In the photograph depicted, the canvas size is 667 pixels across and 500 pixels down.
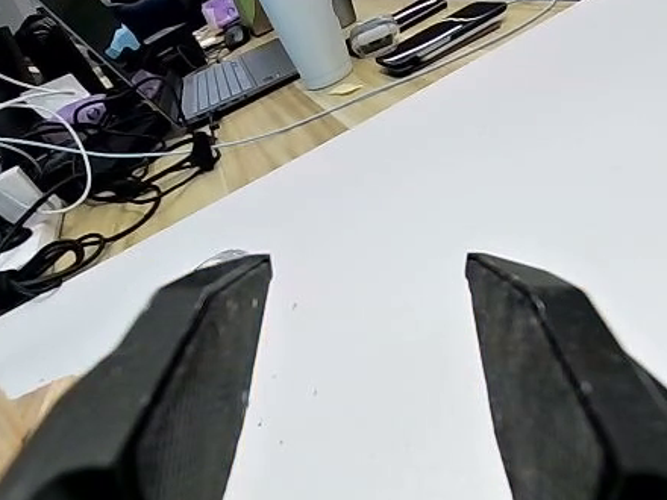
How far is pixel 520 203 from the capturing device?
0.275 m

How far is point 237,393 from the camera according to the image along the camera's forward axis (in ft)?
0.282

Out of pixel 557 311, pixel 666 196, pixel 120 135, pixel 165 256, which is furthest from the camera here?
pixel 120 135

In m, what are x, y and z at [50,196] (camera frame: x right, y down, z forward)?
(-0.322, -0.062, 0.552)

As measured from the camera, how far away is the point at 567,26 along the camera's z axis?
0.451 m

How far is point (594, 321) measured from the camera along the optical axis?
0.064 m

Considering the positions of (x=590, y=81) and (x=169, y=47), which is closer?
(x=590, y=81)

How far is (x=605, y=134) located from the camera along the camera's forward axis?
0.296 meters

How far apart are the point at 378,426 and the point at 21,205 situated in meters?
0.499

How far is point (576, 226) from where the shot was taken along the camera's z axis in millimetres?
243

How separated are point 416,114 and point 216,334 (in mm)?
397

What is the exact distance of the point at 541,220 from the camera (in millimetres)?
258

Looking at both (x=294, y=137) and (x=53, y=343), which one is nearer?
(x=53, y=343)

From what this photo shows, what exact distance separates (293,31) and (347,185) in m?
0.300

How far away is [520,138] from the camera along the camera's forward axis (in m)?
0.330

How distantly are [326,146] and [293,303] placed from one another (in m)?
0.216

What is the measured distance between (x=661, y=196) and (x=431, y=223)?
0.418 ft

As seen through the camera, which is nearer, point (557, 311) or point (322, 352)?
point (557, 311)

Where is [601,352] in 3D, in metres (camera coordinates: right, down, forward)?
(0.035, 0.014, 0.059)

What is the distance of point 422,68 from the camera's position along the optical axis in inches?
21.02

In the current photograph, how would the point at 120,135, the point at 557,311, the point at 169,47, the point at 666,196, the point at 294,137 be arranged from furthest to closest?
1. the point at 169,47
2. the point at 120,135
3. the point at 294,137
4. the point at 666,196
5. the point at 557,311

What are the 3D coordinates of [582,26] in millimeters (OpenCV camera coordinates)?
(248, -222, 437)

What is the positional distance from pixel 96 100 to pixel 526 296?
0.844 metres
